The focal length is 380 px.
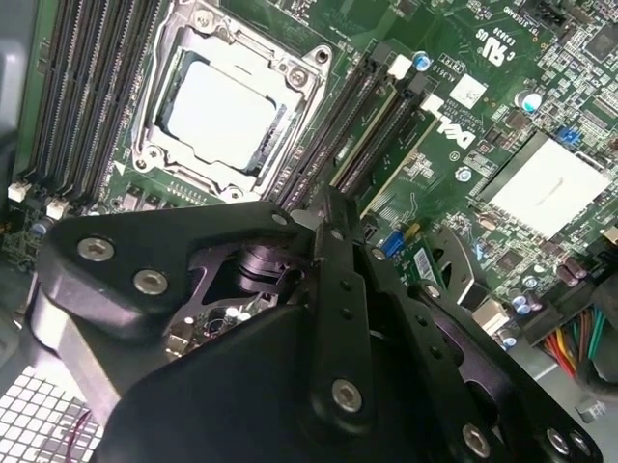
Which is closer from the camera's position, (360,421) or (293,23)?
(360,421)

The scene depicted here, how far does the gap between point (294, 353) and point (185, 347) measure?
0.666ft

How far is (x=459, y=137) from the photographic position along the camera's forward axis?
18.9 cm

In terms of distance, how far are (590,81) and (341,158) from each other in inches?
4.65

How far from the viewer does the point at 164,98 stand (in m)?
0.180

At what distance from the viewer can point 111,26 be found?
168mm

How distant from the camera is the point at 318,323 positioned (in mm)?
78

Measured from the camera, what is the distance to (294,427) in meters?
0.060

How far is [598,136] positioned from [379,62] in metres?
0.119

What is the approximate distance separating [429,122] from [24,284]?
25.9 centimetres

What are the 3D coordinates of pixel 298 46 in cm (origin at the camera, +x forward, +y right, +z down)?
(17.0, -0.4, -8.1)

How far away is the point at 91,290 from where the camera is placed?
0.214ft

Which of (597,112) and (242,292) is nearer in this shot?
(242,292)

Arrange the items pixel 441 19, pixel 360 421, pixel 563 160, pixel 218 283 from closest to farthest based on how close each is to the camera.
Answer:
pixel 360 421, pixel 218 283, pixel 441 19, pixel 563 160

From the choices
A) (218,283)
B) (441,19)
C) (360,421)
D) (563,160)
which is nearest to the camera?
(360,421)

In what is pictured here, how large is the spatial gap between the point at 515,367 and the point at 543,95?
0.135 meters

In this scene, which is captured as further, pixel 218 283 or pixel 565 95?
pixel 565 95

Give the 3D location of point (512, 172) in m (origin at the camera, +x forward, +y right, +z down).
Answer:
(0.189, 0.102, -0.028)

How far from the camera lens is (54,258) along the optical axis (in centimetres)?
6.6

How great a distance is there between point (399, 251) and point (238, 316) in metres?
0.116

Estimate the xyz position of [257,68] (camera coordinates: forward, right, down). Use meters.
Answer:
(0.170, -0.022, -0.072)

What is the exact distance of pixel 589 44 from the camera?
0.164 m

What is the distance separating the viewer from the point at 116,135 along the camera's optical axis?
0.196 metres
